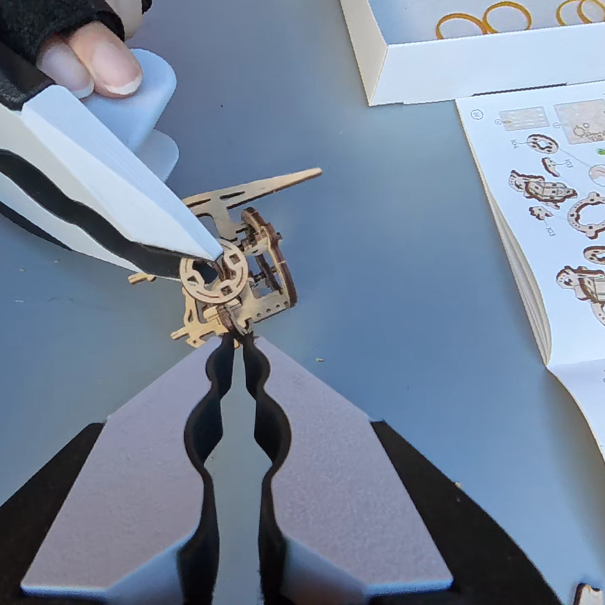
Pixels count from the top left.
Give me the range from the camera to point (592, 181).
The camera is 25.8 cm from point (592, 181).

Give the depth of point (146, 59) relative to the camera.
Close to 16.0 cm.

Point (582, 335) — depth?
Close to 21.3 cm.

